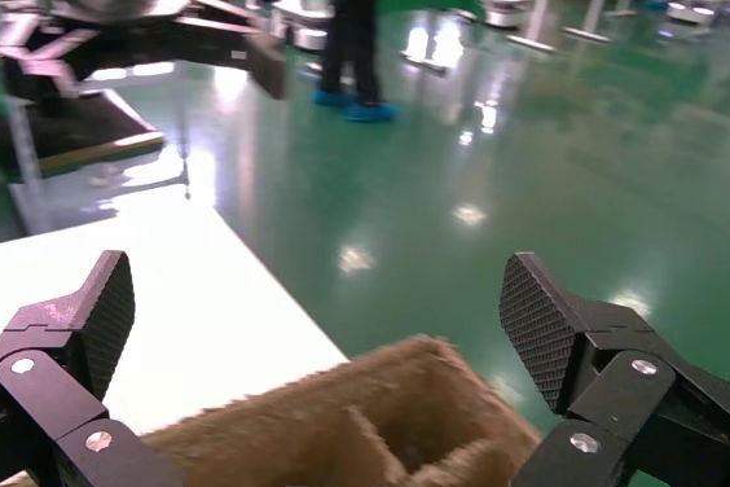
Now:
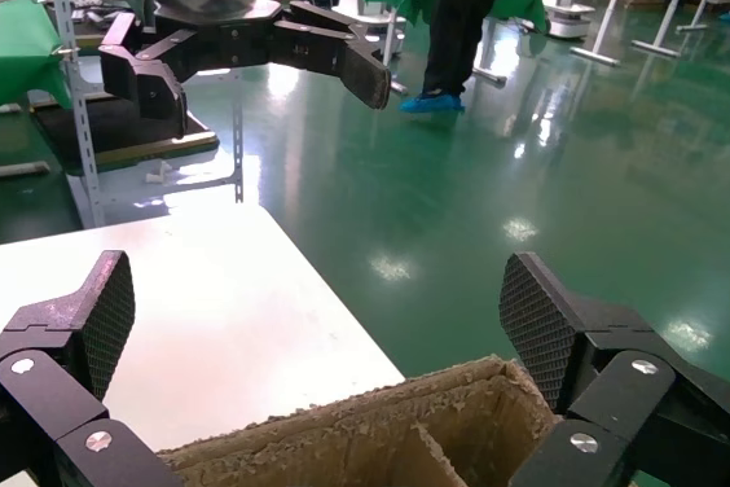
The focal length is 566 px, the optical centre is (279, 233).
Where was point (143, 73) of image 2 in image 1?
[34, 73]
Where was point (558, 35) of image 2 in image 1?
[496, 24]
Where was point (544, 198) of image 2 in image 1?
[491, 183]
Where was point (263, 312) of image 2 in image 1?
[211, 309]
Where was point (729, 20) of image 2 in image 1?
[652, 5]
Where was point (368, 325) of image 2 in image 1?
[324, 317]
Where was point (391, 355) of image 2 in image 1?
[341, 344]
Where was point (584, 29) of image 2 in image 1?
[519, 17]
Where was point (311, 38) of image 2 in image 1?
[214, 33]
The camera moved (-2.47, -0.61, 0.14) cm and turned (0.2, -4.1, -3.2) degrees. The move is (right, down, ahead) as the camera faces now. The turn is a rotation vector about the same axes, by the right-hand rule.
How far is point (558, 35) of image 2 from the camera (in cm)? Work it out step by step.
Same point in image 1: (496, 24)
Lens distortion: small
Corrected for the turn = (496, 24) rotated by (-0.2, 4.1, 3.2) degrees = (555, 34)
Parallax in x = 555 − 558 = -3 px, too small to triangulate
Estimated depth ≈ 541.0 cm
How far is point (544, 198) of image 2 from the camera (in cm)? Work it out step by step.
Same point in image 1: (491, 183)
Lens distortion: small
Corrected for the turn = (491, 183) rotated by (-0.2, 4.1, 3.2) degrees = (541, 197)
Parallax in x = 541 − 544 = -3 px, too small to triangulate
Estimated depth ≈ 268.0 cm
